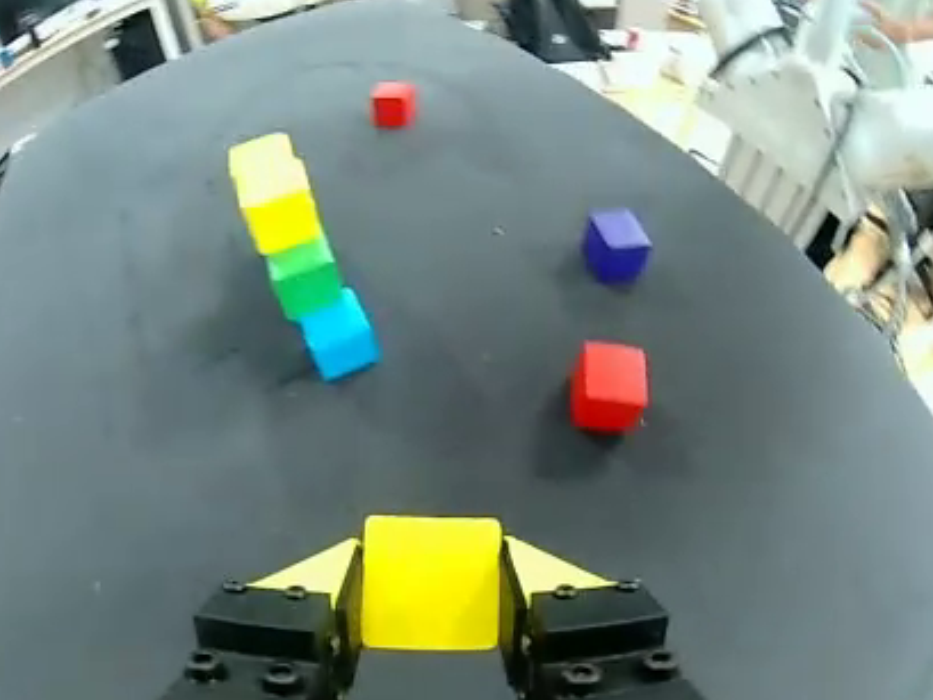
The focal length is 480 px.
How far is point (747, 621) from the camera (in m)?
0.168
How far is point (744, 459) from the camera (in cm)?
21.2
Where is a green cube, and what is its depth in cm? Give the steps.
Pixel: (302, 272)
Edge pixels: (294, 246), (317, 309)
Apparent size = √((317 - 294)² + (309 - 246)²) = 67 px
Real size ≈ 3.2 cm
Distance from the camera = focal length × real size / apparent size = 480 × 3.2 / 67 = 22.9 cm
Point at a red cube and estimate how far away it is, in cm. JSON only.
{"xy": [612, 375], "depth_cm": 21.1}
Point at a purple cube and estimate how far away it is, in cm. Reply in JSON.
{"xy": [617, 245], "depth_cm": 25.4}
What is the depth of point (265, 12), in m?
1.598
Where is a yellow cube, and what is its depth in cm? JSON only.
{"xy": [430, 582], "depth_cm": 10.8}
